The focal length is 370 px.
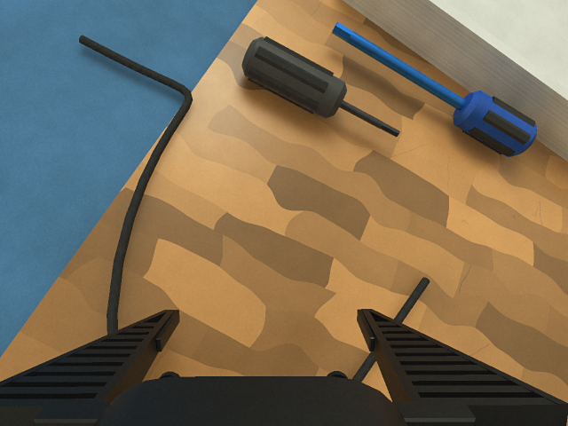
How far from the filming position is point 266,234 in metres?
0.174

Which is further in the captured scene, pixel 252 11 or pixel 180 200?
pixel 252 11

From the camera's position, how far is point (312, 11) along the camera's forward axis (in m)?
0.222

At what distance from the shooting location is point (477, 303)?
18.9cm

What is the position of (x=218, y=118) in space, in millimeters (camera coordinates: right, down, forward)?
(-33, -47, 186)

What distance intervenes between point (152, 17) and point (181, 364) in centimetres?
17.4

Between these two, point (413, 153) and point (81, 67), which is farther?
point (413, 153)

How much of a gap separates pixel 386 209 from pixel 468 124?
69 mm

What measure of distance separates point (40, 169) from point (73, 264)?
0.045m

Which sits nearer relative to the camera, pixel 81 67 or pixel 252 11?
pixel 81 67

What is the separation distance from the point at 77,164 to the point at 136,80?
52 millimetres

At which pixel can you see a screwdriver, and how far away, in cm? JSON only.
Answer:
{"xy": [301, 81], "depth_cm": 18.1}

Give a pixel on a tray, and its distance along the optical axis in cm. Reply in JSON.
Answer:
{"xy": [490, 56], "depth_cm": 20.9}

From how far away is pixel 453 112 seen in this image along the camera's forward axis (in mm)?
224

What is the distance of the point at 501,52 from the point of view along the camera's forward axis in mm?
204

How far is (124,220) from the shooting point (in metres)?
0.158

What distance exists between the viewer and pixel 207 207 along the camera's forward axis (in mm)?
171

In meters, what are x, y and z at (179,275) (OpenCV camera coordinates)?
(-0.045, 0.027, 0.160)

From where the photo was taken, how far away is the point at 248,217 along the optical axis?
17.4 centimetres
